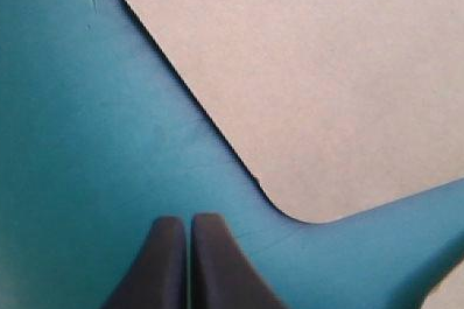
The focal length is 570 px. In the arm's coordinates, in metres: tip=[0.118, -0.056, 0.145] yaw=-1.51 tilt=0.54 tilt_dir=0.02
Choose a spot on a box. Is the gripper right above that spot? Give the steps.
Box: at (339, 32)
Spot straight below the gripper: (183, 239)
Error right in the picture ≈ 0.058 m
Error up in the picture ≈ 0.072 m
Picture right, in the arm's axes = (cos(yaw), sin(yaw)) = (cos(-1.51), sin(-1.51)) = (0.061, -0.998)
Picture up, in the arm's axes = (-sin(yaw), cos(yaw)) = (0.998, 0.061)
Move = error right * picture right + error up * picture up = 0.058 * (0.061, -0.998) + 0.072 * (0.998, 0.061) = (0.075, -0.053) m
Goal = tip + move = (0.118, -0.056) + (0.075, -0.053) = (0.193, -0.109) m
Distance to move = sqrt(0.075^2 + (-0.053)^2) = 0.092 m
Lined up (within 0.02 m)? 0.092 >= 0.02, so no
